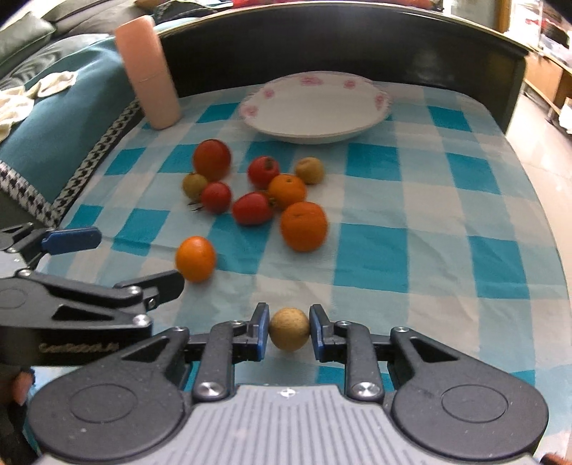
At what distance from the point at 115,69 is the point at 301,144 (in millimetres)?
345

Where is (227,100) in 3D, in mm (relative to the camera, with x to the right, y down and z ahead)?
(-95, -238, 372)

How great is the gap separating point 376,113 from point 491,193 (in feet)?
0.51

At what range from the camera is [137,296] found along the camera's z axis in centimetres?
10.1

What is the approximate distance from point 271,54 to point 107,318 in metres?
0.41

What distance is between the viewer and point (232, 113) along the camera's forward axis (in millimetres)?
344

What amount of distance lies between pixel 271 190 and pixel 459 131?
254 mm

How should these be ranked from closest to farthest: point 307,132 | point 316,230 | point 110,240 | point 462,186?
1. point 316,230
2. point 462,186
3. point 110,240
4. point 307,132

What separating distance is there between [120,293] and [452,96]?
45.4 cm

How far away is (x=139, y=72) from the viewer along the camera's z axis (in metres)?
0.26

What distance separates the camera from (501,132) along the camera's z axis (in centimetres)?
25.1

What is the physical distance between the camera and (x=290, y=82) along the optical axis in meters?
0.33

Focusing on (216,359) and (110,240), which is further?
(110,240)

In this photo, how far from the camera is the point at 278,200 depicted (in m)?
0.21

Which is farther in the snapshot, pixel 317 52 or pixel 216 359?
pixel 317 52

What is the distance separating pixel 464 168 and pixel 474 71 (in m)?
0.21

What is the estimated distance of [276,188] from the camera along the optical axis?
21.3 centimetres

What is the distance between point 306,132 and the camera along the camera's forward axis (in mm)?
275

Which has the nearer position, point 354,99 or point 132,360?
point 132,360

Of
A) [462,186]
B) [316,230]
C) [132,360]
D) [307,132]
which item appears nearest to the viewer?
[132,360]

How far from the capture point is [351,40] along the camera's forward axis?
282 mm

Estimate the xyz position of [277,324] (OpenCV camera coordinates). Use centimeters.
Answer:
(-0.5, 3.8, 12.8)

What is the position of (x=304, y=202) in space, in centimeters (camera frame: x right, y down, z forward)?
(1.3, -3.3, 19.2)
